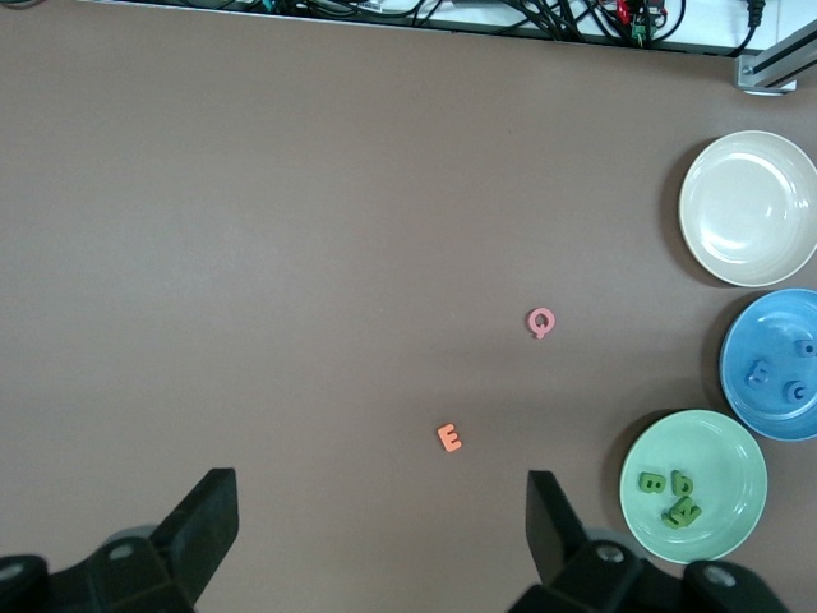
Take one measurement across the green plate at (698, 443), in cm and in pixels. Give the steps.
Actual size ≈ 19.2 cm
Edges: (621, 486), (766, 486)
Size in the image = 766 - 621 = 145 px
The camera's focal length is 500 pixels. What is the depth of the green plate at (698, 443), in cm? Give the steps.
Depth = focal length * actual size / size in the image = 500 * 19.2 / 145 = 66.2 cm
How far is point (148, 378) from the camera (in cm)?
58.9
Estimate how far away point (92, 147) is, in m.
0.578
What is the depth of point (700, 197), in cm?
63.9
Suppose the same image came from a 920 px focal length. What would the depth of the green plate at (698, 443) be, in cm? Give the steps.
Depth = focal length * actual size / size in the image = 920 * 19.2 / 145 = 121.8 cm
